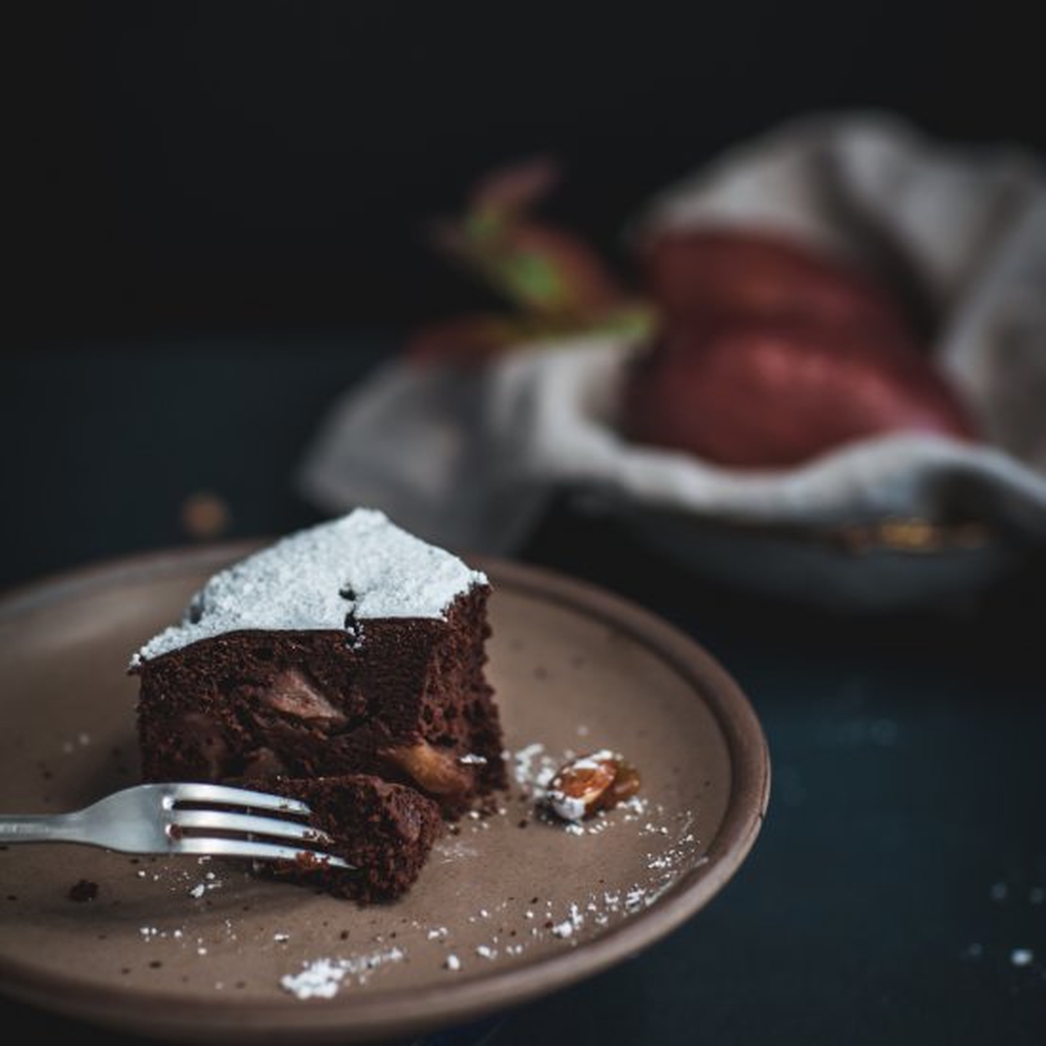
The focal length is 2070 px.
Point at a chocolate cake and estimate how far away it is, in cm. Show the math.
Location: (329, 670)
Opposite edges: (143, 681), (482, 658)
Size in pixels = sqrt((482 - 143)**2 + (681 - 658)**2) = 340 px
Physical size ~ 7.7 cm
Depth = focal length * physical size / size in pixels = 2070 * 7.7 / 340 = 46.9 cm
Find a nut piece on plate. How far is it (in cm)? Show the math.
Location: (590, 786)
Opposite edges: (544, 801), (634, 769)
Size in pixels = sqrt((634 - 544)**2 + (801 - 769)**2) = 96 px
Physical size ~ 2.1 cm
Depth = focal length * physical size / size in pixels = 2070 * 2.1 / 96 = 45.3 cm
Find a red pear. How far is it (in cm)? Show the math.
Location: (782, 392)
Opposite edges: (626, 392), (953, 392)
Size in pixels = 953 - 626 = 327 px
Physical size ~ 9.7 cm
Depth = focal length * physical size / size in pixels = 2070 * 9.7 / 327 = 61.4 cm
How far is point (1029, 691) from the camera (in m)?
0.589
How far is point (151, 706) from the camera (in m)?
0.467
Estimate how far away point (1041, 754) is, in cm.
56.0
